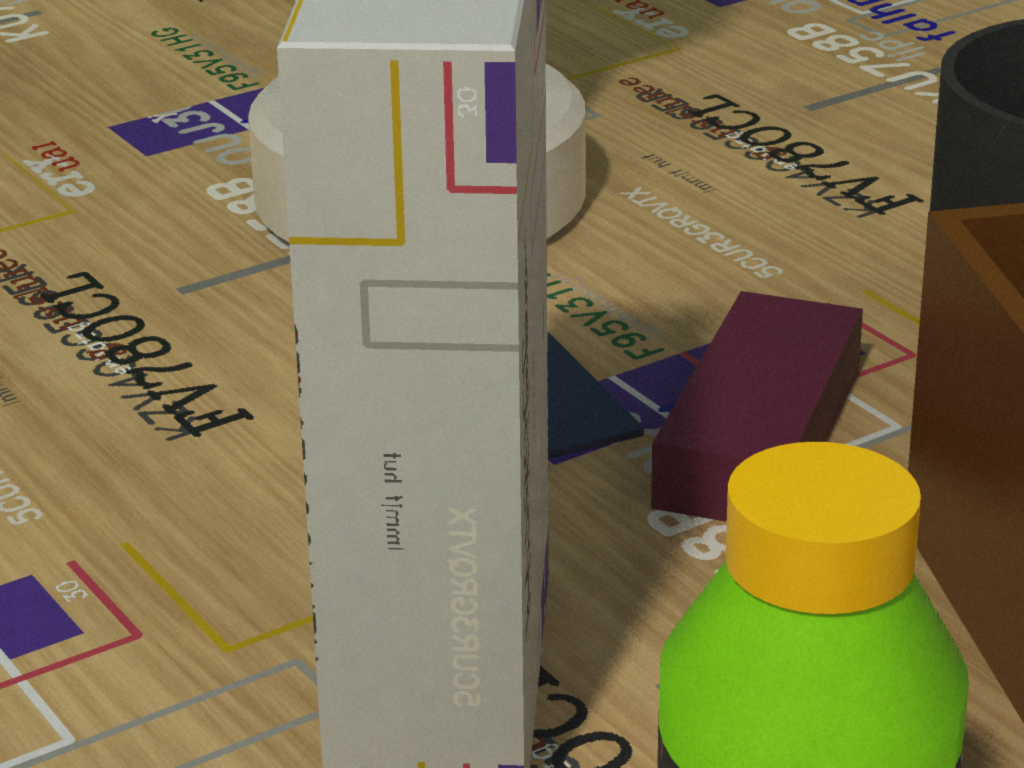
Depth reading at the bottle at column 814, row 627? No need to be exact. 379 millimeters.
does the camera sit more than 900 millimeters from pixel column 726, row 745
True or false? False.
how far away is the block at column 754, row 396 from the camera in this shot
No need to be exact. 599 millimeters.
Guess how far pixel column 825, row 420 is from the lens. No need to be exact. 610 millimeters.
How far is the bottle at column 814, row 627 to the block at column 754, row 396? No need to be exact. 223 millimeters.
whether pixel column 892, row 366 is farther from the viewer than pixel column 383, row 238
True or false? True.
